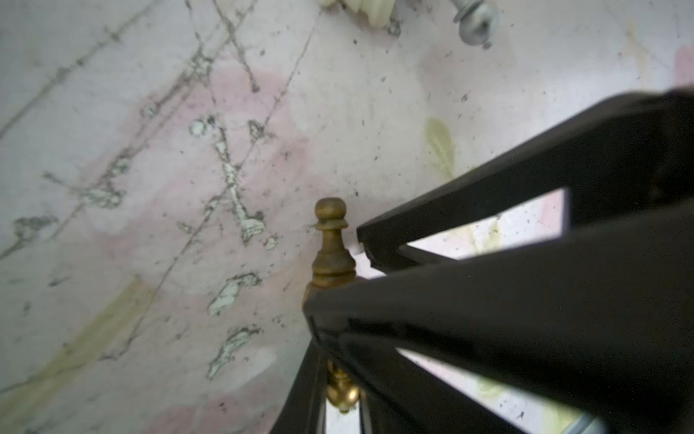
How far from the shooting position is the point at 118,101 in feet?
0.22

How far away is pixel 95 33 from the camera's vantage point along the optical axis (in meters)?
0.06

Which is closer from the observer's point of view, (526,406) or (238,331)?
(238,331)

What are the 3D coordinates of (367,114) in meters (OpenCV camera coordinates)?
(0.010, -0.035, 0.095)

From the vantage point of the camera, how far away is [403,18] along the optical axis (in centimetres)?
9.6

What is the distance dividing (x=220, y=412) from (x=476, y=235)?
5.17 inches

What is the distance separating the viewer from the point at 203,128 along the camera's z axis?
7.5 cm

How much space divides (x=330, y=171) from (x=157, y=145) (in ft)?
0.18

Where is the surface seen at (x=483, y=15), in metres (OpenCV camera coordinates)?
(0.049, -0.065, 0.085)

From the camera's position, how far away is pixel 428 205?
7.4 cm

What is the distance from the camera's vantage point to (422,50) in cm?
10.1

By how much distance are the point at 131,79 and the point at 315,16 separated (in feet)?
0.19

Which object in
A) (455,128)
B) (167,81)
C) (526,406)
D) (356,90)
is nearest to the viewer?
(167,81)

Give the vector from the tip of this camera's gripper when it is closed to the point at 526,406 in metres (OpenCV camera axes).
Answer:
(0.121, 0.070, 0.065)

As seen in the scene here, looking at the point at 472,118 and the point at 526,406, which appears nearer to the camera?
the point at 472,118

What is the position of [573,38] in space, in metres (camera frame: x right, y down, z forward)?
(0.132, -0.092, 0.138)

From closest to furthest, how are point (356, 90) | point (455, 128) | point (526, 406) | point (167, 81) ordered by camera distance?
point (167, 81), point (356, 90), point (455, 128), point (526, 406)

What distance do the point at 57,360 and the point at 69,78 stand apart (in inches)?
2.83

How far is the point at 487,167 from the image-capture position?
0.07 m

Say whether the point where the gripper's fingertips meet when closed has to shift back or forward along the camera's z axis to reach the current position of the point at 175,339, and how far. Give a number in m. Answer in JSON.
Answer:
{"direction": "back", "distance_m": 0.017}

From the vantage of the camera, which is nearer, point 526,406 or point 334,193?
point 334,193

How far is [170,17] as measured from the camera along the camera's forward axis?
0.07 m

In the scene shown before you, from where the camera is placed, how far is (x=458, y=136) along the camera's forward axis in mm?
114

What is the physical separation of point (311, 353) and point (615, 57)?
0.798 ft

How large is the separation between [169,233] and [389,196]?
0.08 meters

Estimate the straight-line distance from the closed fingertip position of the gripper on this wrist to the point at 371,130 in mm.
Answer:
82

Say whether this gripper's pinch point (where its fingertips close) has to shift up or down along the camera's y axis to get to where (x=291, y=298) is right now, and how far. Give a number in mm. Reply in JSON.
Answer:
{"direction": "up", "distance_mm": 20}
